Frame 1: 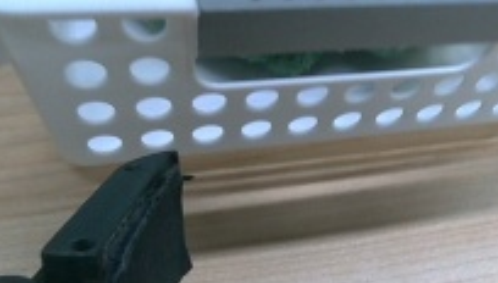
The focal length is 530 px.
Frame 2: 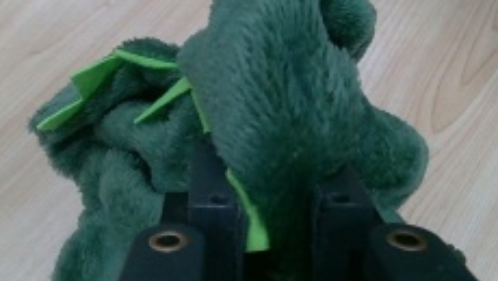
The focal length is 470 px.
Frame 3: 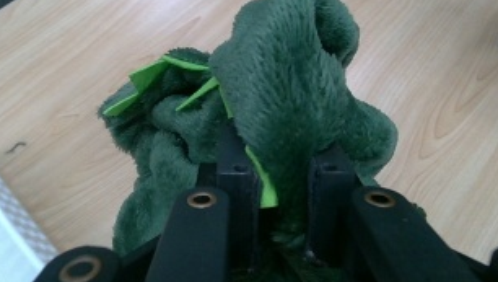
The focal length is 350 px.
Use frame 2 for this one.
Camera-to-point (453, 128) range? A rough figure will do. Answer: 11 inches
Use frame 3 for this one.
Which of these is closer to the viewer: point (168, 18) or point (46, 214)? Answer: point (46, 214)
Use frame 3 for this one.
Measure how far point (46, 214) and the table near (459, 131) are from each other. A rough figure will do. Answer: 15 inches
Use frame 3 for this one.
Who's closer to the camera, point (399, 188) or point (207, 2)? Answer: point (399, 188)
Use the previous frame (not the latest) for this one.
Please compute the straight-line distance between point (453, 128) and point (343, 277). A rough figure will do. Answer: 9 inches
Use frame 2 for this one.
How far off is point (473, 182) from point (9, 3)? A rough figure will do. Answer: 12 inches
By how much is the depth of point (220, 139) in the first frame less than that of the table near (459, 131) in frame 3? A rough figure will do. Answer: 7 inches
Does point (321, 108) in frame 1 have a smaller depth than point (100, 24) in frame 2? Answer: yes
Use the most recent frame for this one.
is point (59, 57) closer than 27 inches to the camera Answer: yes
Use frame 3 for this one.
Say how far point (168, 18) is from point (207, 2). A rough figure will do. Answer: 2 inches
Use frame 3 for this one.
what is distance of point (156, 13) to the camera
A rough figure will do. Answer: 16 inches
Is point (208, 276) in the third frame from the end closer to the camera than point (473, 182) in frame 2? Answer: yes
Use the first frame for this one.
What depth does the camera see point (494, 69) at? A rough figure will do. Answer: 6 inches
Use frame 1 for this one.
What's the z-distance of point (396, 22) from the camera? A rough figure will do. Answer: 4 inches
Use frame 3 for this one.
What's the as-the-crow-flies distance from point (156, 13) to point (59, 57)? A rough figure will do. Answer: 5 inches
